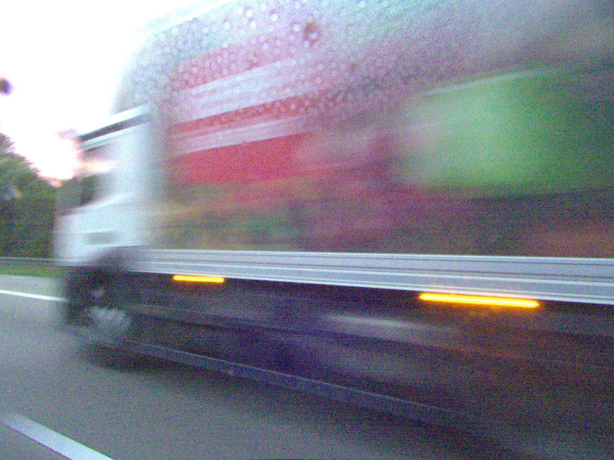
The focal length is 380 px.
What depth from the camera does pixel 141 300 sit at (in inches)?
161

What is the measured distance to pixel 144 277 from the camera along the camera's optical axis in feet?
14.6

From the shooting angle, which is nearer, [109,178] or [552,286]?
[552,286]

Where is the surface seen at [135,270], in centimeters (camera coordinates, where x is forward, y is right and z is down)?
(403, -188, 43)

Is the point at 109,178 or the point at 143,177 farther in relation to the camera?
the point at 109,178

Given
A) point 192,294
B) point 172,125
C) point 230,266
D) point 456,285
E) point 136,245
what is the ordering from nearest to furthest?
point 456,285 < point 230,266 < point 192,294 < point 172,125 < point 136,245

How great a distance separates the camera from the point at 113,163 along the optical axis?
452cm

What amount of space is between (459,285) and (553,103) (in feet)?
3.66

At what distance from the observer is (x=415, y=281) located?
8.15ft

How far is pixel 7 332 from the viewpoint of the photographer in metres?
6.16

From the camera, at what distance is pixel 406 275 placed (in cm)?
251

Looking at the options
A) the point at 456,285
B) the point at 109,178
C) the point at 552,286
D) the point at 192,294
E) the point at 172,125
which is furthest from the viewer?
the point at 109,178

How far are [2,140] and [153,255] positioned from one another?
41863 mm

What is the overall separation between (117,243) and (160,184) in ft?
3.30

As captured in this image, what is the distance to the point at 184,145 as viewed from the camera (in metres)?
3.87

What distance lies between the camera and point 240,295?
362 cm

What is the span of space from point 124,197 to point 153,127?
35.0 inches

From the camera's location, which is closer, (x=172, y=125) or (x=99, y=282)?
(x=172, y=125)

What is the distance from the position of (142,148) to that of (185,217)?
113cm

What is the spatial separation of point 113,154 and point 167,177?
104cm

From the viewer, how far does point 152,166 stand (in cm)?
398

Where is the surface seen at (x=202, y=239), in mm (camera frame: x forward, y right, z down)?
(3495, -983, 89)

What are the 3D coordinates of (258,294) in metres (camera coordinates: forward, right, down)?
(3.71, -0.49, 0.62)
